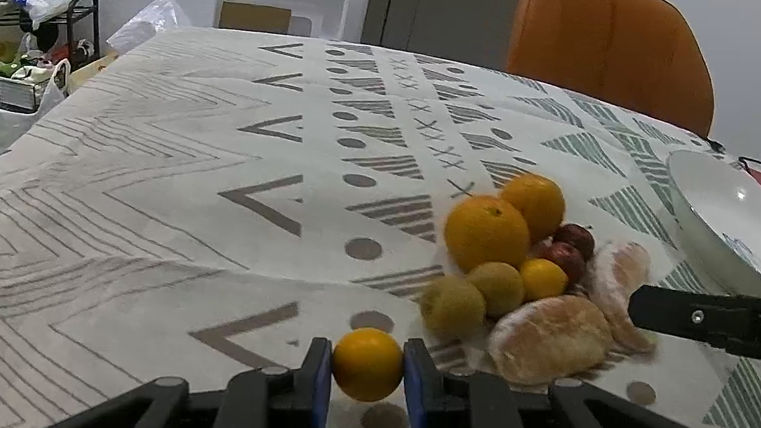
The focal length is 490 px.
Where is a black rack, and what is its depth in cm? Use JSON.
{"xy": [79, 10], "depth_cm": 137.6}
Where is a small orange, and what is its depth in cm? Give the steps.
Position in the image: (365, 359)
Endpoints: (367, 328), (367, 401)
Size in the image = 401 − 328 = 73 px
Physical size ≈ 2.2 cm
Depth = focal length × physical size / size in the image = 490 × 2.2 / 73 = 14.8 cm
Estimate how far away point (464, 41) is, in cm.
162.9
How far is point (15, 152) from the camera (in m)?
0.24
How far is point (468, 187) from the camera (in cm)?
28.7
